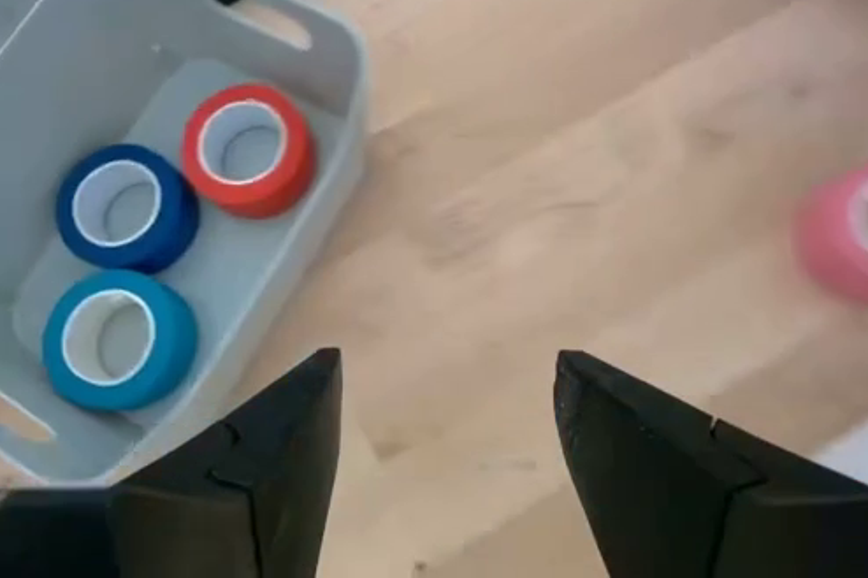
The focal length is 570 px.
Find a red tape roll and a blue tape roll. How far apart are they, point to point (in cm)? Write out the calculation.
Red tape roll: at (248, 106), depth ≈ 26.5 cm
Blue tape roll: at (111, 290), depth ≈ 25.2 cm
Offset in the image plane ≈ 10.3 cm
Depth offset = 26.5 − 25.2 = 1.3 cm
Straight-line distance = √(offset in the image plane² + depth offset²) = √(10.3² + 1.3²) = 10.4 cm
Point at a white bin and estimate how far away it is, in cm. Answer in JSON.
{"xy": [127, 44], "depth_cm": 27.5}
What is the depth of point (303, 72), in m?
0.261
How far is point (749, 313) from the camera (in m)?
0.256
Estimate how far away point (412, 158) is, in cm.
28.6
